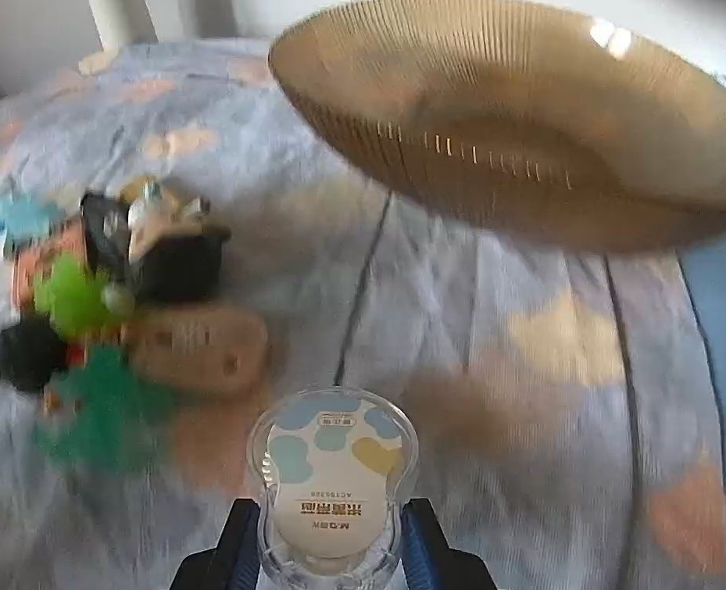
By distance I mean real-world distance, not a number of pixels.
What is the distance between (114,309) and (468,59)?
0.910 feet

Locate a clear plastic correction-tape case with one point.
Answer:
(330, 501)

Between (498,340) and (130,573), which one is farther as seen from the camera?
(498,340)

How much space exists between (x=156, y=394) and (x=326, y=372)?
0.060 metres

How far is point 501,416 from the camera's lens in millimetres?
152

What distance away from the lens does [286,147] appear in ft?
0.893

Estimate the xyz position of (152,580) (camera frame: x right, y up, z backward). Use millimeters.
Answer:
(-63, -84, -116)

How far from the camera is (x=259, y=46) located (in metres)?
0.344

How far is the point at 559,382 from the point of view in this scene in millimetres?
160

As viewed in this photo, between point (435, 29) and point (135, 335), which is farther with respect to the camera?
point (435, 29)

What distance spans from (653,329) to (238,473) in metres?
0.171

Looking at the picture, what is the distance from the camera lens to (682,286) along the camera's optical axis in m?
0.193

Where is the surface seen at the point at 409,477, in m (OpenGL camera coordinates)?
(0.012, -0.044, -0.111)

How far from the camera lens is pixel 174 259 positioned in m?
0.169

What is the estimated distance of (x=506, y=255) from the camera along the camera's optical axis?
0.666 feet

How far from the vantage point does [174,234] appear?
0.557 ft

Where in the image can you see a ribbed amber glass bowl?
[532,126]

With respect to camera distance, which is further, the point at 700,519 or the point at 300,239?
the point at 300,239

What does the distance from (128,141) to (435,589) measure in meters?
0.329
